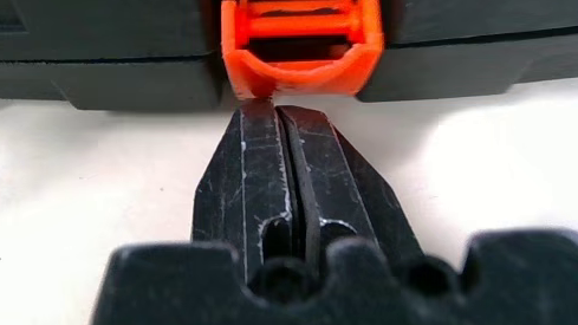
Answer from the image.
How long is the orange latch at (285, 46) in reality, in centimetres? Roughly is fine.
approx. 3 cm

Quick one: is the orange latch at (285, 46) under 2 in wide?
yes

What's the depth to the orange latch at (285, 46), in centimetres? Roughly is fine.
approx. 9 cm

